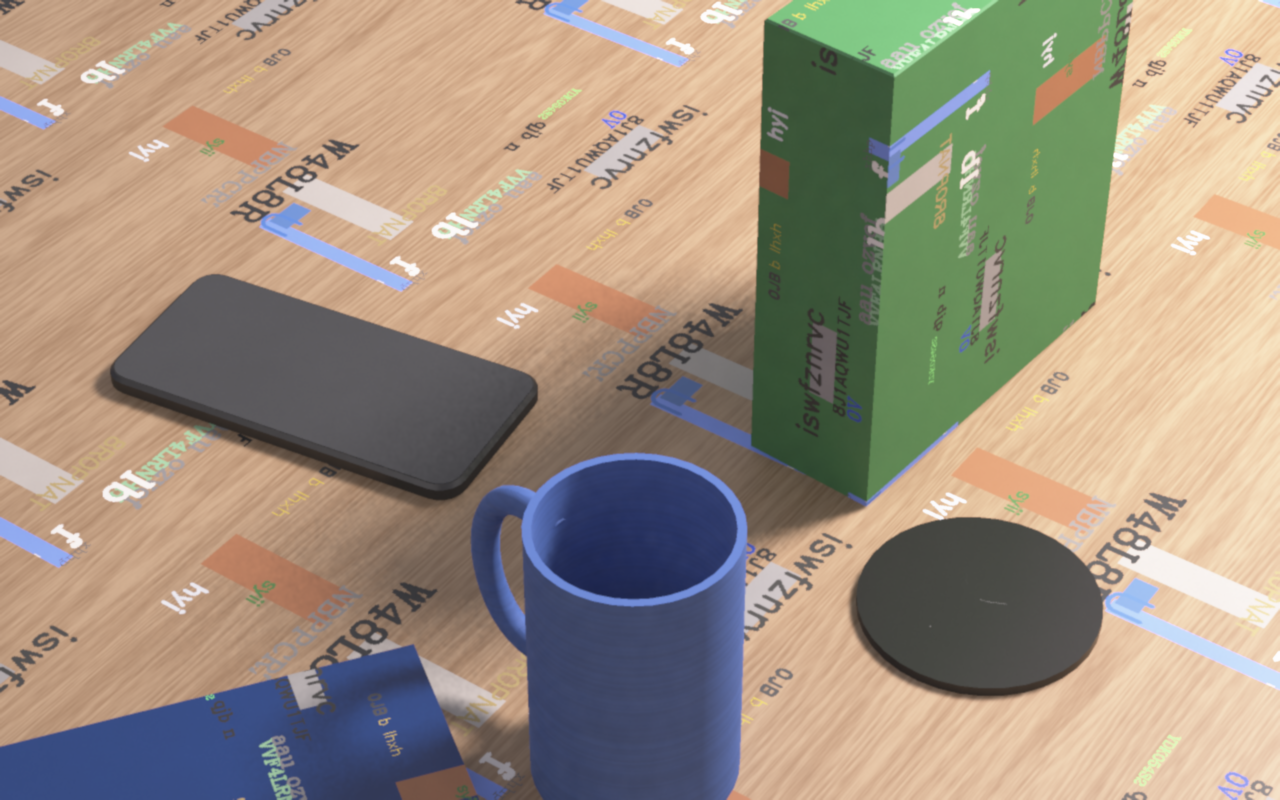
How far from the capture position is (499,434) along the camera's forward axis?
1.134 meters

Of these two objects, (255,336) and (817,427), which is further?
(255,336)

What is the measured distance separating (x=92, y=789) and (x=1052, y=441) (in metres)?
0.392

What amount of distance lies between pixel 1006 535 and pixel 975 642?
58 millimetres

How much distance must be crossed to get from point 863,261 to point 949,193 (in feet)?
0.139

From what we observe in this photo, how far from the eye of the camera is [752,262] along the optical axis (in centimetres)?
122.8

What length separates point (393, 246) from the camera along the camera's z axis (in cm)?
123.7

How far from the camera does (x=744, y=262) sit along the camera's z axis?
1228 mm

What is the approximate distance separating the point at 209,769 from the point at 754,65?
0.483 meters

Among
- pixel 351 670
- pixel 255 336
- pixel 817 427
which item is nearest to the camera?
pixel 351 670

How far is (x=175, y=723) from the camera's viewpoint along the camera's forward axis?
1.011 meters

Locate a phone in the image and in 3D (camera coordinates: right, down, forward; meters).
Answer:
[327,385], at (-0.122, -0.006, 1.155)

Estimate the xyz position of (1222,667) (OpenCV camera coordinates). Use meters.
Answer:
(0.206, 0.095, 1.048)

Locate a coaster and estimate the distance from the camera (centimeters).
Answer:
[979, 606], 106.6 centimeters

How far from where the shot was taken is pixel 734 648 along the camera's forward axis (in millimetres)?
958

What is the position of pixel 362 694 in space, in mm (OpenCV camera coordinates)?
(-96, 102, 1021)

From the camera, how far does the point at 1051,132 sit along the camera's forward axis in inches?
43.40

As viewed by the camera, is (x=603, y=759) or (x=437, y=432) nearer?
(x=603, y=759)

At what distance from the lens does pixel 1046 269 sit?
1151 mm
